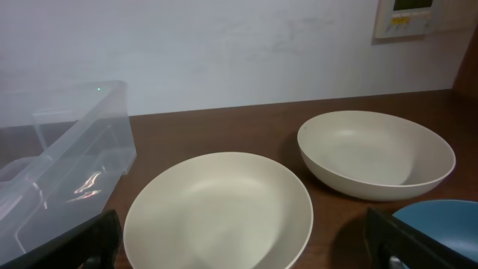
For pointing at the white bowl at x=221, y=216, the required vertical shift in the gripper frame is down.
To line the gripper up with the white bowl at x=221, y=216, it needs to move 0.02 m to the left.
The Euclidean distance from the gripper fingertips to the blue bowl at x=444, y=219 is 0.26 m.
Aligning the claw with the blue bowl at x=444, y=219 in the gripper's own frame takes 0.21 m to the right and 0.11 m down.
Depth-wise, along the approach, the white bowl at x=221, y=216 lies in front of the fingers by 0.17 m.
